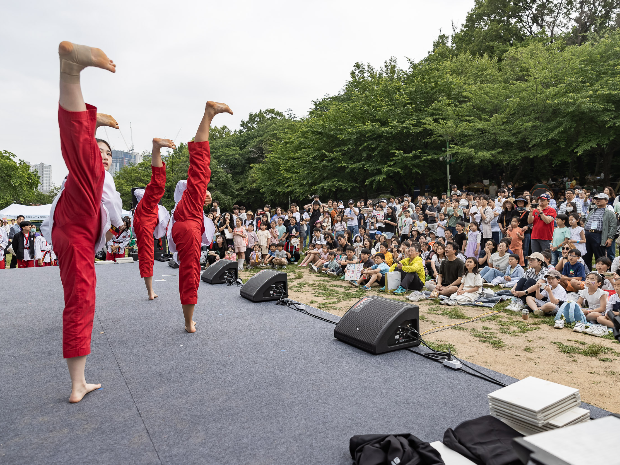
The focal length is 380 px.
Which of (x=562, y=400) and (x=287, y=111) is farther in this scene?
(x=287, y=111)

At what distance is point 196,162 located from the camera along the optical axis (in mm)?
3204

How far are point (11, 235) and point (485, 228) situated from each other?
12.1 m

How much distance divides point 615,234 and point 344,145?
14.5 meters

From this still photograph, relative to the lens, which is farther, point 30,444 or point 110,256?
point 110,256

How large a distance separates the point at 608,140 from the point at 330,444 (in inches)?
559

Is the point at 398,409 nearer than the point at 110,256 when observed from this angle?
Yes

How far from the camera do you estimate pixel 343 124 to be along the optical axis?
19.4 meters

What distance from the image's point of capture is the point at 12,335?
10.4ft

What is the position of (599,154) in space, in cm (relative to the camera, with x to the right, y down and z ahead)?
(1051, -285, 1415)

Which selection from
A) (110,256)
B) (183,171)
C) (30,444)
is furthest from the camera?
(183,171)

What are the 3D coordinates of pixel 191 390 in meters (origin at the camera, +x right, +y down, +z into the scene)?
(-0.71, 0.94, 2.26)

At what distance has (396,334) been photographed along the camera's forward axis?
9.91 feet

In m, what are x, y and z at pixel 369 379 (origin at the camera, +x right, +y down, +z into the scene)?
(0.38, 0.95, 2.47)

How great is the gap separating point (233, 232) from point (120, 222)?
6.95m

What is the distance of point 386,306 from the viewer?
3.11 m

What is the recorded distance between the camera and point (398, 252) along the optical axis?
25.7ft

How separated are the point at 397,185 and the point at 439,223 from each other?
963 cm

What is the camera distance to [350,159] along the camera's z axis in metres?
18.8

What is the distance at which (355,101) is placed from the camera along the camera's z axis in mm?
19566

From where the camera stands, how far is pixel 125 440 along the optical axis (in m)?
1.75

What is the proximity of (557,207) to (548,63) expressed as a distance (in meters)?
7.25

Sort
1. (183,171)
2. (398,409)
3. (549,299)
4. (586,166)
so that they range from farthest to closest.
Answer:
(183,171), (586,166), (549,299), (398,409)
